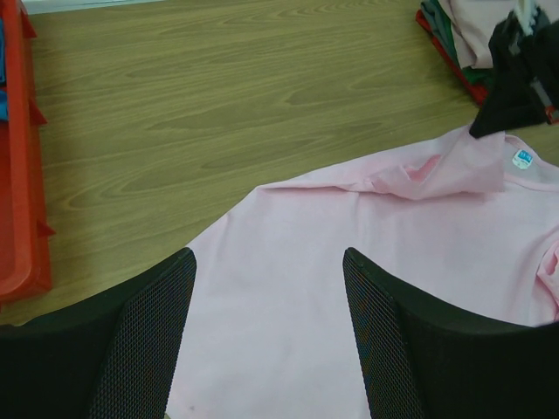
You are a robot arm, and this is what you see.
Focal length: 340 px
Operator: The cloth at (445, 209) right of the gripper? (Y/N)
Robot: Y
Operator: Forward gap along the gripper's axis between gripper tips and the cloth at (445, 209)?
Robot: About 208 mm, forward only.
